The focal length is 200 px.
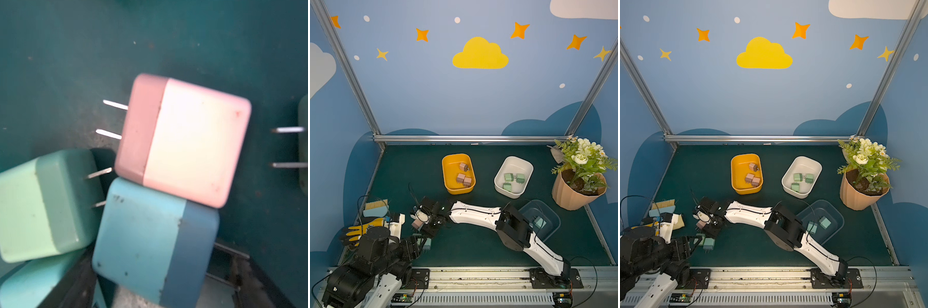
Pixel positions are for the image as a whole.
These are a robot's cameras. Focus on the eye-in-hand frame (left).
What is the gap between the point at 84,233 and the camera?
87mm

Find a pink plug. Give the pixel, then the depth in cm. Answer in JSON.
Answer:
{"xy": [187, 142], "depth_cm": 7.4}

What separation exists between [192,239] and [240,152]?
4.6cm

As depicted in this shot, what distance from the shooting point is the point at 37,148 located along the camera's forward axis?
0.118 meters

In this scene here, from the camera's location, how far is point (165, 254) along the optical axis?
0.075 meters

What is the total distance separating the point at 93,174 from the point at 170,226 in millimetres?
46

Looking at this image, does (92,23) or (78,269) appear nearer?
(78,269)

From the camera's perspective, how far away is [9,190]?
0.304 feet

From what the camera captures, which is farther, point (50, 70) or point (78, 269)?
point (50, 70)

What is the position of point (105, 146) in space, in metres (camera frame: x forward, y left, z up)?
(0.109, 0.026, 0.004)

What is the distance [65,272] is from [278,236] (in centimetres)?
9.9

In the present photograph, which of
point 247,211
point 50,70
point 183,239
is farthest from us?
point 50,70

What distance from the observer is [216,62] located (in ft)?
0.316

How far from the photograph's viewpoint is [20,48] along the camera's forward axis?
11.9 cm

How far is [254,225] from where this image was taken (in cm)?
9.5

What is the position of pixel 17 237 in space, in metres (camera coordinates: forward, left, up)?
(0.093, 0.062, -0.035)

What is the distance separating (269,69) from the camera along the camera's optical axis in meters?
0.092

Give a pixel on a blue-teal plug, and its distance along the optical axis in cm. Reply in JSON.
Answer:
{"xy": [150, 243], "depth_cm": 7.6}

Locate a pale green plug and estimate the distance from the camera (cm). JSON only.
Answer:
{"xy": [35, 205], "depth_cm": 9.1}

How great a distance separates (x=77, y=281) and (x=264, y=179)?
9.2 centimetres
